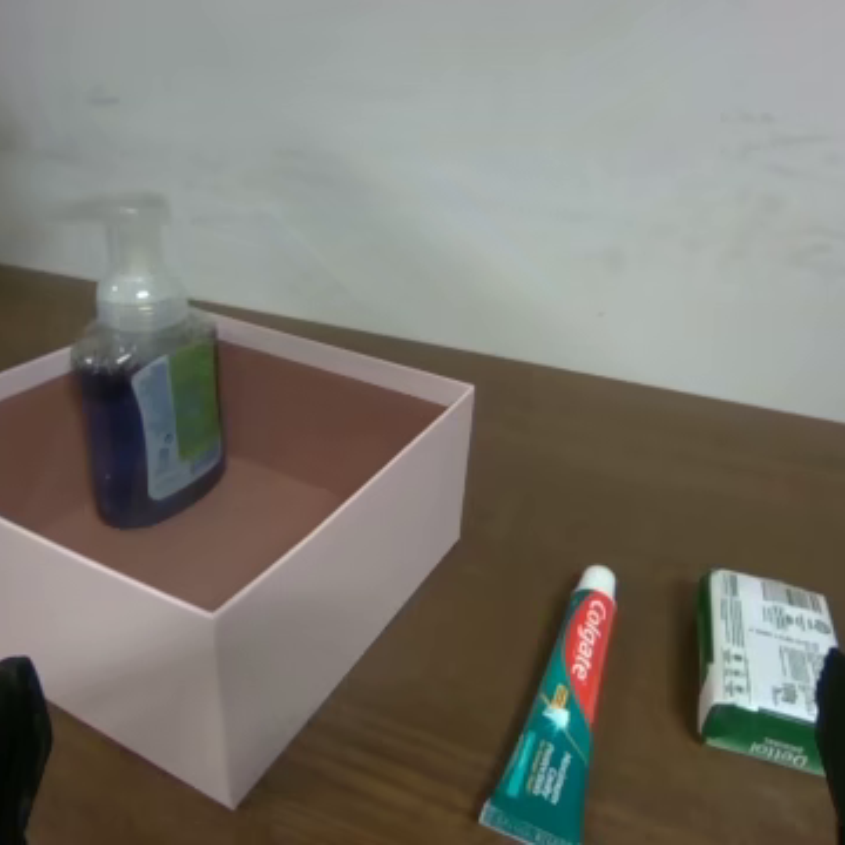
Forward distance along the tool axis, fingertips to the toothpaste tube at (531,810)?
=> 11.1 cm
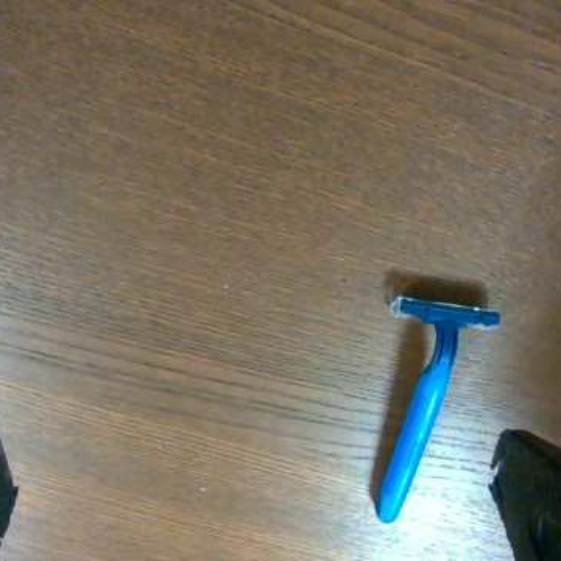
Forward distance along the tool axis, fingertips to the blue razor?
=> 10.7 cm
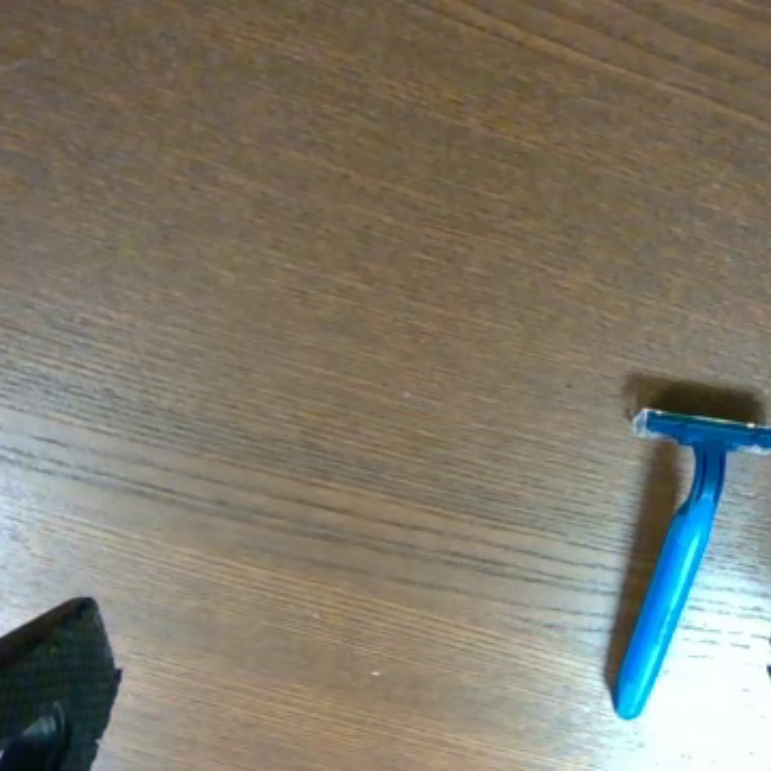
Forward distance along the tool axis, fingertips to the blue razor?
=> 10.7 cm
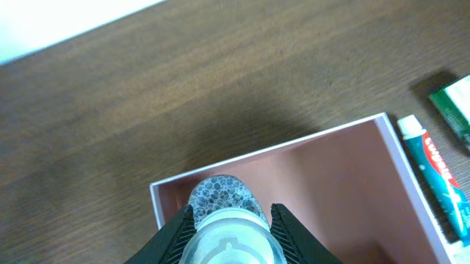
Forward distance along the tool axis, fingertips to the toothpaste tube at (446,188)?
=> 12.7 cm
